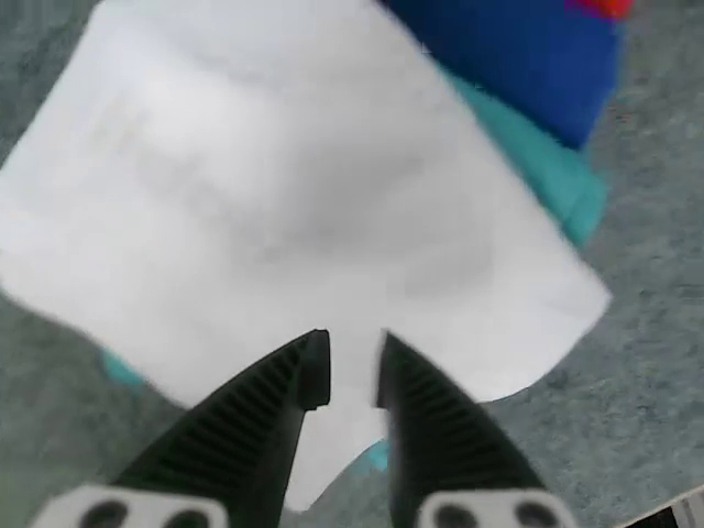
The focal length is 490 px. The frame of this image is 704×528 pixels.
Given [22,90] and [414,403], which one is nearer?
[414,403]

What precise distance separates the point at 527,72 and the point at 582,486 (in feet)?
0.733

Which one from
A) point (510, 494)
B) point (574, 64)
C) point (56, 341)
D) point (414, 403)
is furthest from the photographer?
point (56, 341)

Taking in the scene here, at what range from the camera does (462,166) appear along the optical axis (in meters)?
0.176

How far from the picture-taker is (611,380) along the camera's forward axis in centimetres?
26.9

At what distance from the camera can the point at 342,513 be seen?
0.261 metres

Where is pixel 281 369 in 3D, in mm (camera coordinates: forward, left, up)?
(113, 19, -24)

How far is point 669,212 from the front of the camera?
0.834 feet

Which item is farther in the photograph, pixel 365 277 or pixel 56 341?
pixel 56 341

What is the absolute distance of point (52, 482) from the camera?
0.242 metres

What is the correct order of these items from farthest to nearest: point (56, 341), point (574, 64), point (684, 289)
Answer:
point (684, 289) → point (56, 341) → point (574, 64)

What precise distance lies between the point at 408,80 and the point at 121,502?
150 mm

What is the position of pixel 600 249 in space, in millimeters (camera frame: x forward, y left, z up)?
(254, -121, 8)

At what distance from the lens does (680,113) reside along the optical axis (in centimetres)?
24.5

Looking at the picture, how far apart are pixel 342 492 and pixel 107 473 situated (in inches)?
4.61

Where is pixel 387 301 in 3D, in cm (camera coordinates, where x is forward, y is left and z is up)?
(19.2, -1.0, -1.4)

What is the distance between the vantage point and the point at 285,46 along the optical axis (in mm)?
173

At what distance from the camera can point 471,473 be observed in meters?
0.083

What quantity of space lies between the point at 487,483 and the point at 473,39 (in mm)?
179

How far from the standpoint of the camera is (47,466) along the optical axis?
0.788 ft

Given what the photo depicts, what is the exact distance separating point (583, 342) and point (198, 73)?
0.223m

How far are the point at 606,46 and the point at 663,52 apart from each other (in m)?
0.057

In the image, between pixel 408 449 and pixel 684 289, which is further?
pixel 684 289
